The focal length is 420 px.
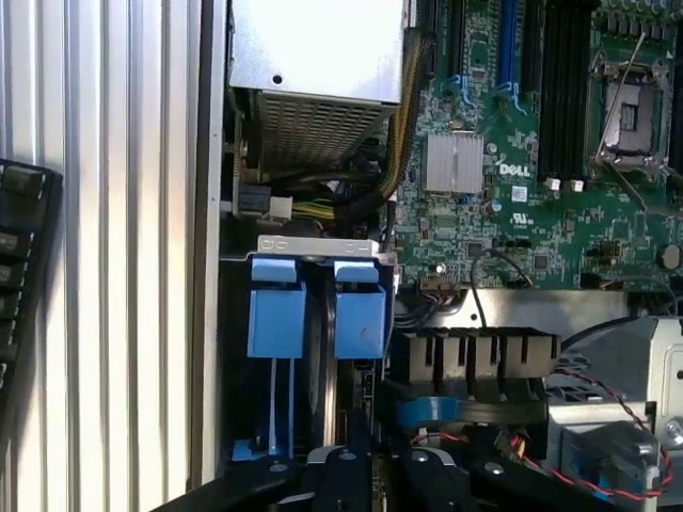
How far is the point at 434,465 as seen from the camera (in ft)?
0.328

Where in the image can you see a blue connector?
(427, 412)

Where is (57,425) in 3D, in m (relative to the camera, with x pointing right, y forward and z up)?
(-0.203, 0.296, -0.117)

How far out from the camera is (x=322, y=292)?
0.581 feet

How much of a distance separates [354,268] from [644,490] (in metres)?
0.171

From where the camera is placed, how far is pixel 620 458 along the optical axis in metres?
0.205

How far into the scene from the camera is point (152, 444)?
0.311 metres

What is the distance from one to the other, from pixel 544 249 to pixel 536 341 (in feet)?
0.355

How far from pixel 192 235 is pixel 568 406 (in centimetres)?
27.6

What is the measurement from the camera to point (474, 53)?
31.1 centimetres

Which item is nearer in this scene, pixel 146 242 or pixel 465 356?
pixel 465 356

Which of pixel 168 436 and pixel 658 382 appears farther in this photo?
pixel 168 436

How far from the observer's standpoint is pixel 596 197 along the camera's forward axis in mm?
337

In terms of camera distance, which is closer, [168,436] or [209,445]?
[209,445]

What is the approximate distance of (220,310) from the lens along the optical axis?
0.484 feet

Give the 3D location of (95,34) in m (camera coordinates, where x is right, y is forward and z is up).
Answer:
(-0.169, 0.286, 0.156)

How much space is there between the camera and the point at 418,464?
100 millimetres

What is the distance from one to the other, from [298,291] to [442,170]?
18.3 centimetres

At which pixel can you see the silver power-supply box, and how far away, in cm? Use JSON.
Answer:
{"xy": [315, 48], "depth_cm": 14.8}

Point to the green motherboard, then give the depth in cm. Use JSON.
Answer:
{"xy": [534, 181], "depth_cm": 32.6}
